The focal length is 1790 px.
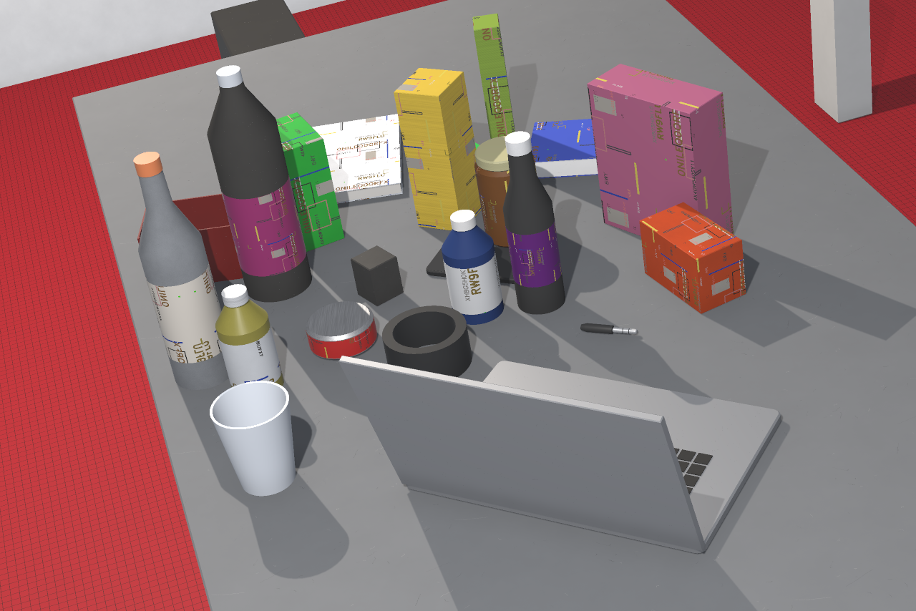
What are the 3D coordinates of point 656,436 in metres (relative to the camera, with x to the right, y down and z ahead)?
(0.183, 0.121, 1.657)

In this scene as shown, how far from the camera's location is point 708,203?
2229 mm

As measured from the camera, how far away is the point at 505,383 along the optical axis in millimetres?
2072

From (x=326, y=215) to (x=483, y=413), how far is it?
714mm

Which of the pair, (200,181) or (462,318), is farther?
(200,181)

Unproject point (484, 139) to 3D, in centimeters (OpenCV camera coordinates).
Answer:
(3.9, -24.3, 261.5)

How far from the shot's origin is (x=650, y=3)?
2.93 metres

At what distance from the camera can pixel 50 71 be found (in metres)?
5.42

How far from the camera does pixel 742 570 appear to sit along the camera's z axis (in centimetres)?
176.8

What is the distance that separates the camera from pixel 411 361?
6.870ft

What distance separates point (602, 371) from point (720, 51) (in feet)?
2.75

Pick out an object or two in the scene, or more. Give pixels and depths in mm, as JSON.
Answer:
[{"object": "bottle", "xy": [471, 270], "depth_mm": 2164}, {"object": "block", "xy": [377, 275], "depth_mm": 2256}]

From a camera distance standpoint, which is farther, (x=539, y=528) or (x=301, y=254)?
(x=301, y=254)

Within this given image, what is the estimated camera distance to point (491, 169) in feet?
7.49

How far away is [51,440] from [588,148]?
1.76 meters

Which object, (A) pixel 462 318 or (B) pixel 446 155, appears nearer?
(A) pixel 462 318

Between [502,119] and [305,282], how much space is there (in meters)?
0.40

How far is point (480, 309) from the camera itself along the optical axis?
7.202 ft
